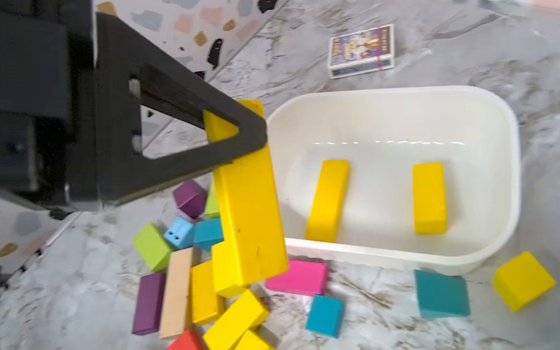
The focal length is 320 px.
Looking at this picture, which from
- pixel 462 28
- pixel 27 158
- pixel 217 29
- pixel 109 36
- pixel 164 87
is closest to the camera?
pixel 27 158

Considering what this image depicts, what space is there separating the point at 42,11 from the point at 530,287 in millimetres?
296

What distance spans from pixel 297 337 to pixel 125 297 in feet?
0.75

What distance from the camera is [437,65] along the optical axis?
387mm

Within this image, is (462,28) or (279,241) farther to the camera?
(462,28)

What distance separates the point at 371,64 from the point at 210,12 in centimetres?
32.3

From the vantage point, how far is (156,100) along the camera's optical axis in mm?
166

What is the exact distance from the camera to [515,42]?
1.169ft

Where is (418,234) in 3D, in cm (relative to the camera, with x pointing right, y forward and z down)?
(13.3, 28.6, 5.3)

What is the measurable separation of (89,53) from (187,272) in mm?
281

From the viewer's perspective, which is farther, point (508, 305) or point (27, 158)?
point (508, 305)

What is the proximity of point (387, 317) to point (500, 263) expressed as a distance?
10.9cm

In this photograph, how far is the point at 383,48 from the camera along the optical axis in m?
0.41

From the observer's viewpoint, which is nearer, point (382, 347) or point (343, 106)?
point (382, 347)

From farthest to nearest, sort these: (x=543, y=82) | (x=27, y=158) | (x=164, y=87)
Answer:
(x=543, y=82) > (x=164, y=87) > (x=27, y=158)

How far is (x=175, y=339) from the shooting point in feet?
1.13

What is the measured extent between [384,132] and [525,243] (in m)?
0.17

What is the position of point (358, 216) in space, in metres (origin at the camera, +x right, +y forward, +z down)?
(0.083, 0.324, 0.041)

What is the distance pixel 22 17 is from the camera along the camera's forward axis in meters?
0.11

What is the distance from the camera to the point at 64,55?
114 millimetres

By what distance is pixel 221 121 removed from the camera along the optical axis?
0.553 feet

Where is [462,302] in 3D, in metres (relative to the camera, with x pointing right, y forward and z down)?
(0.152, 0.237, 0.098)

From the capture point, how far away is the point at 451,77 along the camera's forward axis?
0.37 meters
